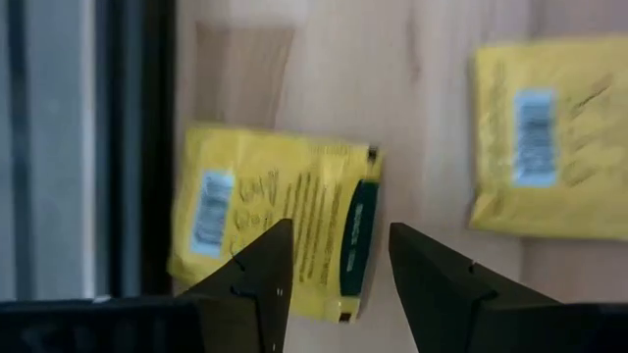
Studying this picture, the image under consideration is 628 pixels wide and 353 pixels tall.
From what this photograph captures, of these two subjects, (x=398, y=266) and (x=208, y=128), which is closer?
(x=398, y=266)

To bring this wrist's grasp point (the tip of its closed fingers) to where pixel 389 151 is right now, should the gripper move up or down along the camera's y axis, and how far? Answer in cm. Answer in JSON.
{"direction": "up", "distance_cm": 2.9}

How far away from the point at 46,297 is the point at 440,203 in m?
0.173

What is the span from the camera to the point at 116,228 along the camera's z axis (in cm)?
11.2

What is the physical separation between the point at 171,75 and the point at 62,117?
2.19 inches

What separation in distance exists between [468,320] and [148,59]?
0.124m

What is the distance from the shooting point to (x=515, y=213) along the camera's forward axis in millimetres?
104

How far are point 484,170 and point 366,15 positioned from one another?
67mm

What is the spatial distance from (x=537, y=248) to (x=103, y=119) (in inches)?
6.15

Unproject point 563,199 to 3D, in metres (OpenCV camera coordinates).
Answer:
(0.080, 0.006, 0.101)

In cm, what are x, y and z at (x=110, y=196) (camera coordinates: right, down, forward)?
(-7.3, 0.6, 11.1)

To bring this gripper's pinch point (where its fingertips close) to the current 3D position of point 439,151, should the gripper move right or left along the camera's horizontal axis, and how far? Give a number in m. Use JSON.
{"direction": "right", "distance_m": 0.032}

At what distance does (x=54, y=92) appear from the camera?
0.133 metres

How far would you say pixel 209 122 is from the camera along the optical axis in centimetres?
12.2

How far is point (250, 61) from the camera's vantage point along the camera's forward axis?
0.119 m

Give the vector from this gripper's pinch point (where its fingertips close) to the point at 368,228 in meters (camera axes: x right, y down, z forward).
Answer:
(0.008, -0.002, 0.001)

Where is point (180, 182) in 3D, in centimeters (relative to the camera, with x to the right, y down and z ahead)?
(-5.2, 0.1, 12.0)

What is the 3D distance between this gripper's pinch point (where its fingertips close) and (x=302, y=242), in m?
0.015

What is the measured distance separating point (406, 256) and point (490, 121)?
51mm

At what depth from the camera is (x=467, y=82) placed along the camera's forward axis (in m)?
0.107

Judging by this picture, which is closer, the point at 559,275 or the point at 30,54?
the point at 559,275

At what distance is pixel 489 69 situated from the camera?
9.7 centimetres

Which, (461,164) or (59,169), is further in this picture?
(59,169)

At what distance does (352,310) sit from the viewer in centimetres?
11.3

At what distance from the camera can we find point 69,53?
0.426 ft
